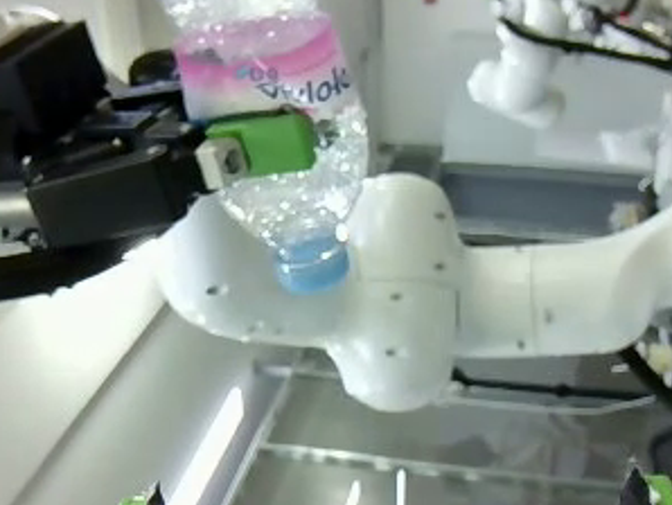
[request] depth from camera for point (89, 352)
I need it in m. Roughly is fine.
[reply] 2.4
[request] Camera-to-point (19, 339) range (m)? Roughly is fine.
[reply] 2.1
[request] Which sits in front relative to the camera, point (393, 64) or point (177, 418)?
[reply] point (177, 418)
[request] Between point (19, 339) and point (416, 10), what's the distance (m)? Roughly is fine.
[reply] 4.2
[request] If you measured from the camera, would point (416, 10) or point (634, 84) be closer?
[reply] point (634, 84)
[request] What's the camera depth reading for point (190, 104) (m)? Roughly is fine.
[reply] 0.3
